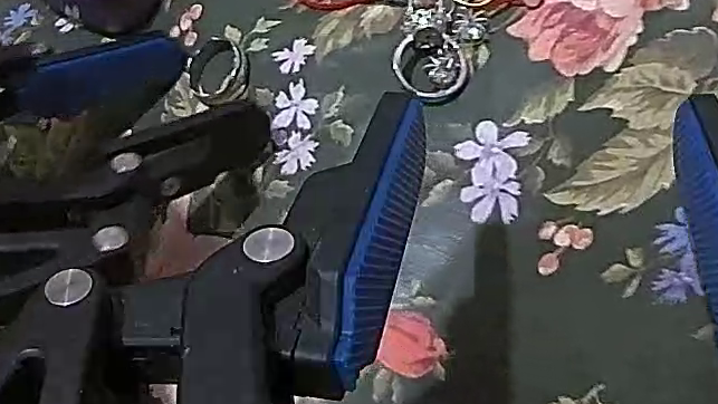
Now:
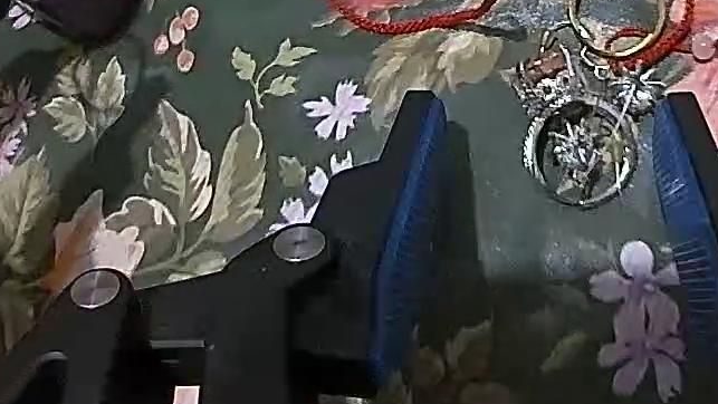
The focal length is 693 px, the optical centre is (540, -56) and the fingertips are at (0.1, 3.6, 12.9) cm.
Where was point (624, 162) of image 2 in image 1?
[467, 68]
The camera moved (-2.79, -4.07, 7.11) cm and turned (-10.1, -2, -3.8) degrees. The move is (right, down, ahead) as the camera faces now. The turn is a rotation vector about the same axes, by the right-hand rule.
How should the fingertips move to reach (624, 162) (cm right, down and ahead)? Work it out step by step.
Same point in image 1: (467, 68)
Lens distortion: small
Corrected for the turn = (467, 68) rotated by (10.1, 2, 3.8) degrees = (488, -60)
Shift in y = -60 - 162 = -222 px
Pixels from centre = -60 - (-56) = -4 px
Depth = (focal length * move down - pixels from centre * move ahead) / shift = (693 * (-4.07) - (-4) * 7.11) / (-222) = (-2820.51 - (-28.44)) / (-222) = -2792.07 / (-222) = 12.6 cm
Right of the camera ~ 1.6 cm
Down from the camera ~ 4.1 cm
Offset = (right, down, depth) - fingertips = (1.6, 4.1, 12.6) - (0.1, 3.6, 12.9) = (1.5, 0.5, -0.3) cm
Between the fingers? yes
